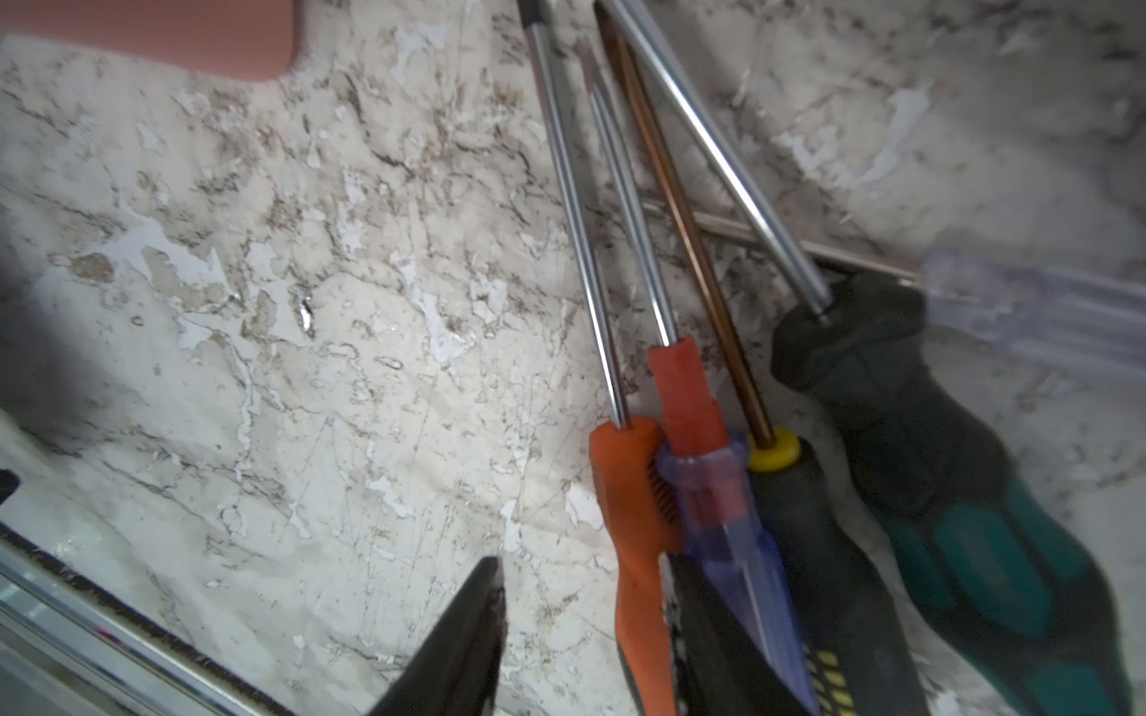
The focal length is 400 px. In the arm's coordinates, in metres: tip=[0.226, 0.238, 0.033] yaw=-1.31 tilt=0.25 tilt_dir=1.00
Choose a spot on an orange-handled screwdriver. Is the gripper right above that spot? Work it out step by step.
Orange-handled screwdriver: at (625, 495)
Going straight down, the gripper lands at: (591, 510)
Gap right in the image: about 0.011 m
Gap up in the image: about 0.018 m
Image right, in the arm's axes = (cos(yaw), sin(yaw)) = (cos(-1.31), sin(-1.31)) = (0.258, -0.966)
Image up, in the arm's axes = (-sin(yaw), cos(yaw)) = (0.966, 0.258)
Move = gap right * image right + gap up * image up = 0.011 * (0.258, -0.966) + 0.018 * (0.966, 0.258) = (0.020, -0.006) m
Target = tip + move = (0.226, 0.238) + (0.020, -0.006) = (0.246, 0.232) m
Length of the move = sqrt(0.020^2 + (-0.006)^2) = 0.021 m
Lined up (within 0.02 m)? 0.021 >= 0.02, so no
